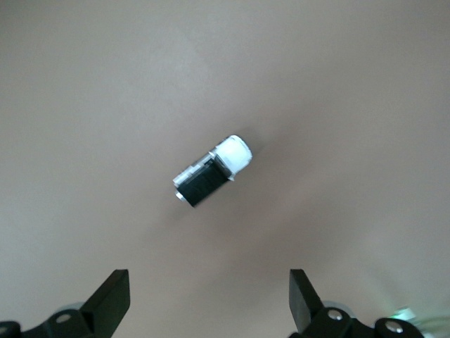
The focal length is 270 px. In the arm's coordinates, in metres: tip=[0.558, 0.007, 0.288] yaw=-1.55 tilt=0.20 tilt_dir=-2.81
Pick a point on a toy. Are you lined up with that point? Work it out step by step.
Toy: at (211, 171)
Going straight down, the gripper lands at: (209, 169)
Gap right in the picture ≈ 0.003 m
Gap up in the picture ≈ -0.002 m
Picture right, in the arm's axes = (cos(yaw), sin(yaw)) = (cos(-1.55), sin(-1.55)) = (0.021, -1.000)
Picture up, in the arm's axes = (-sin(yaw), cos(yaw)) = (1.000, 0.021)
Move = gap right × picture right + gap up × picture up = 0.003 × (0.021, -1.000) + (-0.002) × (1.000, 0.021) = (-0.002, -0.003) m
Target = tip + move = (0.558, 0.007) + (-0.002, -0.003) = (0.556, 0.004) m
Length of the move = √((-0.002)² + (-0.003)²) = 0.004 m
Lined up (within 0.02 m)? 0.004 < 0.02, so yes
